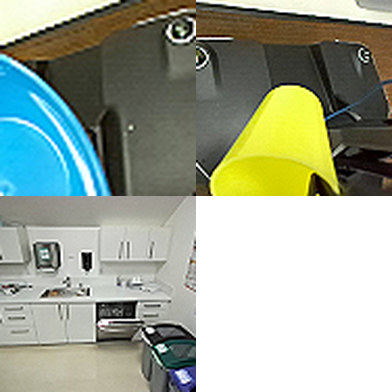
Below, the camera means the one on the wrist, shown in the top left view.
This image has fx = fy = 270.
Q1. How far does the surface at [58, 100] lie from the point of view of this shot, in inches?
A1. I'd say 5.8 in.

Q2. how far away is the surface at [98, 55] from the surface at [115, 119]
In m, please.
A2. It comes to 0.195 m.

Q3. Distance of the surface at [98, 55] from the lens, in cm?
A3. Somewhere near 68.1 cm.

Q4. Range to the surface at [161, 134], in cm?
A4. Maybe 51.5 cm.

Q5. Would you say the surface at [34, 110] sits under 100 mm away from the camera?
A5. no

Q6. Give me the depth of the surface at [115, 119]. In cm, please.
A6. I'd estimate 55.8 cm.

